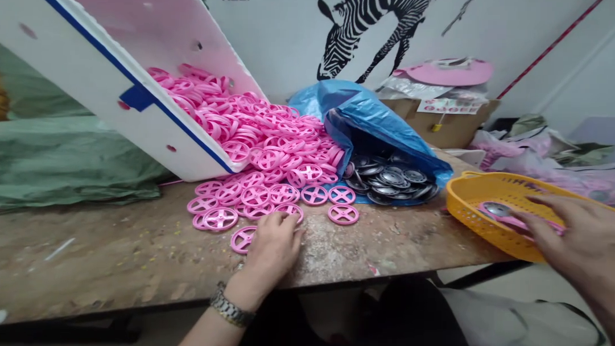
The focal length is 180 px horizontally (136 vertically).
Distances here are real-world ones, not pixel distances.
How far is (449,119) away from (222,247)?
4.087 feet

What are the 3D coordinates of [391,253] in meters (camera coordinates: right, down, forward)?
(0.147, 0.188, 0.320)

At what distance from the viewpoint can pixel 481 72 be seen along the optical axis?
903mm

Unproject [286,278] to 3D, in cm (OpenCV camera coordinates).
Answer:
(-3.2, 21.6, 28.0)

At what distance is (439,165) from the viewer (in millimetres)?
435

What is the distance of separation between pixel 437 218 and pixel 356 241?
0.199 m

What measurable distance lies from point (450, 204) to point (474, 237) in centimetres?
8.8

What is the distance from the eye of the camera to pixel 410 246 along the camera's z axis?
333mm

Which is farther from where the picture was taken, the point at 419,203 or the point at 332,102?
the point at 332,102

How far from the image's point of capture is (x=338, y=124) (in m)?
0.438

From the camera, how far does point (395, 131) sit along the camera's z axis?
0.473 meters

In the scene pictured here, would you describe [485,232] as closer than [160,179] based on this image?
Yes

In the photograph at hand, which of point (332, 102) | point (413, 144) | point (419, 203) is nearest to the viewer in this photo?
point (419, 203)

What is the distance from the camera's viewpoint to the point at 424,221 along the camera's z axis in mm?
388

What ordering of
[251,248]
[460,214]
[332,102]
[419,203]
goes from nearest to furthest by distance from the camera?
[251,248] → [460,214] → [419,203] → [332,102]

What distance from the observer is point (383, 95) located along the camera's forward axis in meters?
1.116

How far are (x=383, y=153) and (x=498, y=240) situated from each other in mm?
397

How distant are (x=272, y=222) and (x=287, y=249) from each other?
59 millimetres

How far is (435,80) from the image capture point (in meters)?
0.890

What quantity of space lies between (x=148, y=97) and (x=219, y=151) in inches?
6.51

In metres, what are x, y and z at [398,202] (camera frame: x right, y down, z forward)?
(0.215, 0.092, 0.433)

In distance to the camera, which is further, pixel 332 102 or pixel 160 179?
pixel 332 102

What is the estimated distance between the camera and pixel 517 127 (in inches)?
52.59
